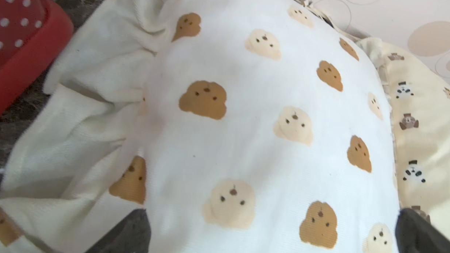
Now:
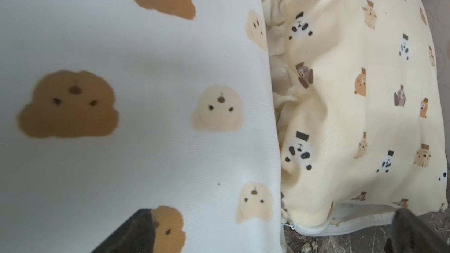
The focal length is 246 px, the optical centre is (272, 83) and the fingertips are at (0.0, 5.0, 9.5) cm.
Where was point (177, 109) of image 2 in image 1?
[359, 236]
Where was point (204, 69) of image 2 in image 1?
[374, 210]
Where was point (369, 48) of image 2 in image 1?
out of view
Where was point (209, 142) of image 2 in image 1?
out of view
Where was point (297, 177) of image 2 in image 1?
out of view
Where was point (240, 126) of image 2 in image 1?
out of view
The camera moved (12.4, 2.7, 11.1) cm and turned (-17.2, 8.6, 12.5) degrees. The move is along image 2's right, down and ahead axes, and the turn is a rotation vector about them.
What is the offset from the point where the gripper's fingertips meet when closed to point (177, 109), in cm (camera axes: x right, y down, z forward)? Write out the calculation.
Match in image 1: (359, 236)
Lens distortion: small
With the camera's turn undone = (359, 236) rotated by (17.2, -8.6, -12.5) degrees = (331, 129)
Parallax in x = 331 - 177 = 154 px
Pixels from centre = 331 - 272 = 59 px
Depth = (focal length * move right - pixels from centre * move ahead) / parallax = (246 * 12.4 - 59 * 11.1) / 154 = (3050.4 - 654.9) / 154 = 2395.5 / 154 = 15.6 cm
Right of the camera = (x - centre x) * depth / focal length = (177 - 272) * 15.6 / 246 = -6.0 cm
Down from the camera = (y - centre y) * depth / focal length = (109 - 83) * 15.6 / 246 = 1.6 cm
Offset = (right, down, depth) - fingertips = (-6.0, 1.6, 15.6) - (0.0, 5.0, 9.5) = (-6.0, -3.4, 6.1) cm
Would the fingertips close on that exact spot? no
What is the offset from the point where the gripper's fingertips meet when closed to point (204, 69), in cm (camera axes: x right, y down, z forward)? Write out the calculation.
Match in image 1: (374, 210)
Lens distortion: small
With the camera's turn undone = (374, 210) rotated by (17.2, -8.6, -12.5) degrees = (340, 106)
Parallax in x = 340 - 204 = 136 px
Pixels from centre = 340 - 272 = 68 px
Depth = (focal length * move right - pixels from centre * move ahead) / parallax = (246 * 12.4 - 68 * 11.1) / 136 = (3050.4 - 754.8) / 136 = 2295.6 / 136 = 16.9 cm
Right of the camera = (x - centre x) * depth / focal length = (204 - 272) * 16.9 / 246 = -4.7 cm
Down from the camera = (y - centre y) * depth / focal length = (69 - 83) * 16.9 / 246 = -1.0 cm
Offset = (right, down, depth) - fingertips = (-4.7, -1.0, 16.9) - (0.0, 5.0, 9.5) = (-4.7, -6.0, 7.4) cm
Would the fingertips close on that exact spot? no
